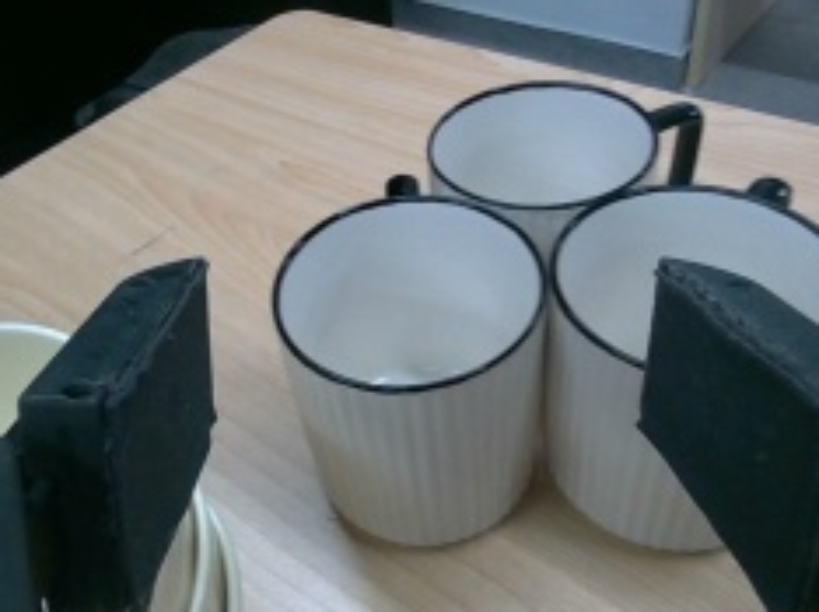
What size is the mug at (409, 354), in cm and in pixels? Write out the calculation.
Real size ≈ 12.1 cm
Edges: (409, 197), (409, 543)
Apparent size = 543 - 197 = 346 px
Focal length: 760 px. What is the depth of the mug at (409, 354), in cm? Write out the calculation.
Distance = focal length · real size / apparent size = 760 · 12.1 / 346 = 26.6 cm
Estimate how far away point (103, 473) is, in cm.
7.0
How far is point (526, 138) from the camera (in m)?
0.323
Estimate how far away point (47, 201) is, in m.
0.476
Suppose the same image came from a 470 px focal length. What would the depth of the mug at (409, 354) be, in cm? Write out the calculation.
Distance = focal length · real size / apparent size = 470 · 12.1 / 346 = 16.4 cm
